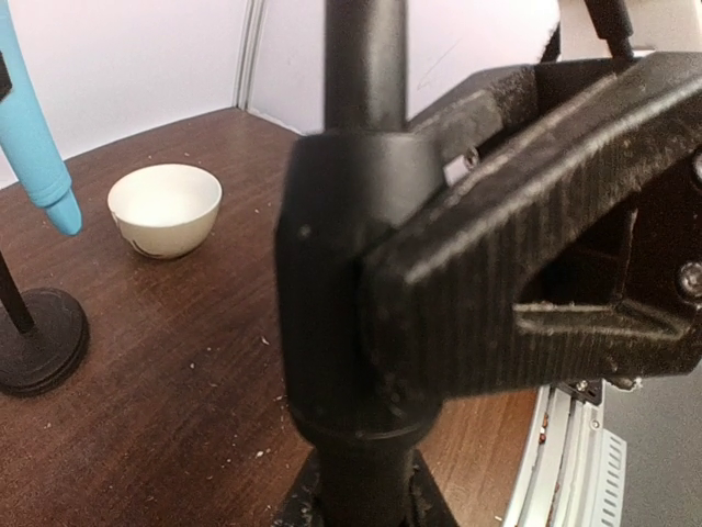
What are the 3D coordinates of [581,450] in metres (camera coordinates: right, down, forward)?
(0.218, 0.173, 0.290)

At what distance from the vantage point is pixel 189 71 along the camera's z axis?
1.912 feet

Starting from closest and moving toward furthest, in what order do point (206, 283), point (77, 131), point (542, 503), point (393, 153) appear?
point (393, 153) < point (542, 503) < point (206, 283) < point (77, 131)

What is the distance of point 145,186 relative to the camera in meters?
0.345

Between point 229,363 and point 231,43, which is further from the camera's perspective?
point 231,43

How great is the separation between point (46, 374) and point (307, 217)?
0.296 metres

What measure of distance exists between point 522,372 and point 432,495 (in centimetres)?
4.7

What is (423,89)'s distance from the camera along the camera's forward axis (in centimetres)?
57.1

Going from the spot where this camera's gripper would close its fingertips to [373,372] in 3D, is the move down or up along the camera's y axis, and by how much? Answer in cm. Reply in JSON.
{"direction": "up", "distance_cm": 4.0}

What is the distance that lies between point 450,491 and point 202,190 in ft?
1.205

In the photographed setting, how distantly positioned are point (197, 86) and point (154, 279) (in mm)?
496

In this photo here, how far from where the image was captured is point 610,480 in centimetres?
26.9

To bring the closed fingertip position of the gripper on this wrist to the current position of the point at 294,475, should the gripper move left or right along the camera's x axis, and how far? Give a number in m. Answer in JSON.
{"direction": "left", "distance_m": 0.047}

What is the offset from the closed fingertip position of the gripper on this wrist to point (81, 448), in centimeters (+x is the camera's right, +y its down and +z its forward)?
(-19.8, 7.0, 9.7)

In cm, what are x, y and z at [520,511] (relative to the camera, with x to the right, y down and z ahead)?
(13.0, 19.3, 24.0)

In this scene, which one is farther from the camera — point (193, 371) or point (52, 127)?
point (52, 127)

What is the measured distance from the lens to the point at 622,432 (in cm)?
31.7

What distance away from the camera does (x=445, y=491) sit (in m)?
0.244

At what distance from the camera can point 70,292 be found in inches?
10.98

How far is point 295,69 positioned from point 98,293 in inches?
22.97

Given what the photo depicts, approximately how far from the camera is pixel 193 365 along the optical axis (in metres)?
0.271

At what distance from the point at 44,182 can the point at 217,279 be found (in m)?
0.199

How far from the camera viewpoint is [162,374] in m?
0.256

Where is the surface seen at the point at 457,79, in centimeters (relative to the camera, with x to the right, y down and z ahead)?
(16.0, -31.9, 53.5)

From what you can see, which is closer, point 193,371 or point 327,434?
point 327,434

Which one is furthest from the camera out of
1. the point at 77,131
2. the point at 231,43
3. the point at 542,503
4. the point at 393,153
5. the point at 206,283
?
the point at 231,43

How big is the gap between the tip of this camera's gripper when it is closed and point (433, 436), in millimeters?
211
